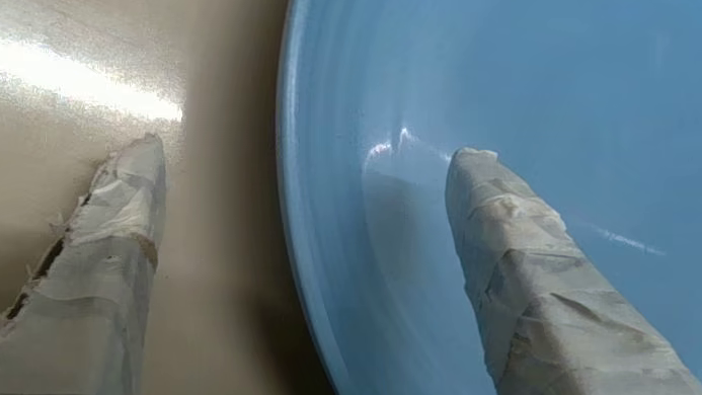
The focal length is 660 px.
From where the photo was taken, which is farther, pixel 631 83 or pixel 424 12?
pixel 631 83

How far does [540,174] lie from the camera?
130mm

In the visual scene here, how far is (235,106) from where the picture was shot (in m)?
0.149

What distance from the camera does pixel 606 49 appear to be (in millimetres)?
136

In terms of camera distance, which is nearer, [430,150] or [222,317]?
[430,150]

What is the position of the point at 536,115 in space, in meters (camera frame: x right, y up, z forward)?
(0.034, 0.015, 0.130)

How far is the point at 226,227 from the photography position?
0.147 m

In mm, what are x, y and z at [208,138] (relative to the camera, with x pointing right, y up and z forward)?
(-32, 13, 146)

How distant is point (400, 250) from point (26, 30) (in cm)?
8.5

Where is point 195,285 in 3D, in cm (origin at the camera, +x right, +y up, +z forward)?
(-3.4, -1.9, 14.2)

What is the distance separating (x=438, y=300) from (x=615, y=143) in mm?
52

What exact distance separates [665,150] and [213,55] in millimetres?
96

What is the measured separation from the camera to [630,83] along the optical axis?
139 millimetres

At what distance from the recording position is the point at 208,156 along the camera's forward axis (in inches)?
5.73

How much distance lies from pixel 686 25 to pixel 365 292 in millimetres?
90

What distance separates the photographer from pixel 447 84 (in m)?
0.119

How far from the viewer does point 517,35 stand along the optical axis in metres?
0.126

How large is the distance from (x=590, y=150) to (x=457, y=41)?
0.120ft

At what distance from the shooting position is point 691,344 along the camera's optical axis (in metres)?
0.143

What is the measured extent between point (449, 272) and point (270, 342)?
0.052 meters

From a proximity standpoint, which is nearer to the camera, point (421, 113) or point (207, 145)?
point (421, 113)
